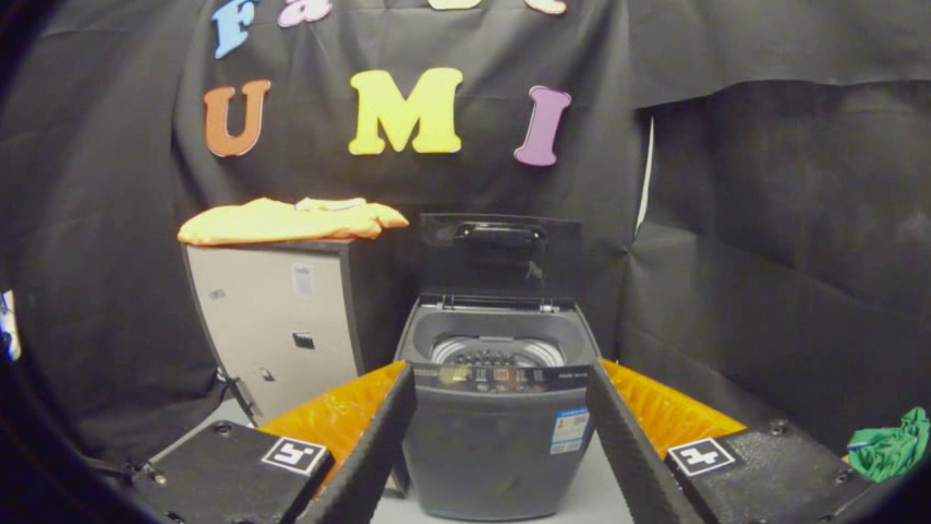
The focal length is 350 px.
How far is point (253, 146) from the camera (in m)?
1.011
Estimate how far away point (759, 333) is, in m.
0.639
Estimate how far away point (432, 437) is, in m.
0.453
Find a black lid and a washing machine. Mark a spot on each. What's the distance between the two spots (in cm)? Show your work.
Black lid: pixel (510, 257), depth ≈ 81.4 cm
Washing machine: pixel (500, 353), depth ≈ 77.4 cm
Gap across the image ≈ 25.8 cm
Depth gap = 81.4 - 77.4 = 4.0 cm
Straight-line distance = √(gap across the image² + depth gap²) = √(25.8² + 4.0²) = 26.1 cm
